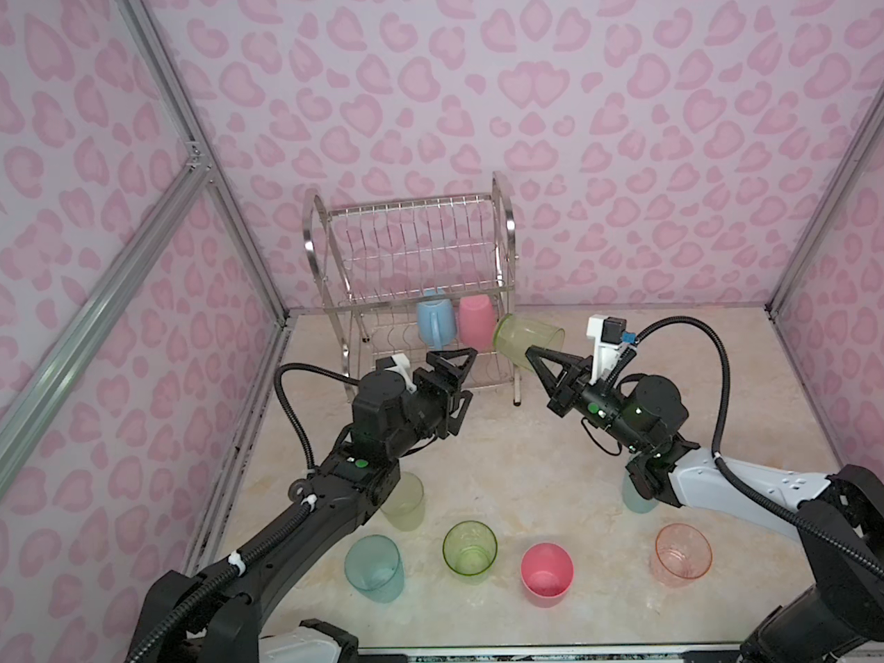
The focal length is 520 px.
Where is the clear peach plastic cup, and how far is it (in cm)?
(681, 554), 85.8 cm
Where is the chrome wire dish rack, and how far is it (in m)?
(440, 253), 1.173 m
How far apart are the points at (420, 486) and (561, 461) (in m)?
0.274
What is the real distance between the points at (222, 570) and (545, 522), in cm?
56.6
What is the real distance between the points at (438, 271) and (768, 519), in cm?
82.3
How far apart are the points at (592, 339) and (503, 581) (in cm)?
43.0
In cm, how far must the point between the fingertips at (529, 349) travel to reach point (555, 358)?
4.7
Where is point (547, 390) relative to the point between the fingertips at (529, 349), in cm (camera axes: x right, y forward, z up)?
2.5, -1.9, -5.9
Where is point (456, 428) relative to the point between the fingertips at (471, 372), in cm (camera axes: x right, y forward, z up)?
-2.0, -2.8, -8.4
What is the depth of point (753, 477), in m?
0.555
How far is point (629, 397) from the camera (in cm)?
65.3
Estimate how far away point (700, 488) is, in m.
0.612
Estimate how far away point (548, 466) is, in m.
0.970
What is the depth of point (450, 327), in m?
1.061
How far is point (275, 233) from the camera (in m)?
1.087
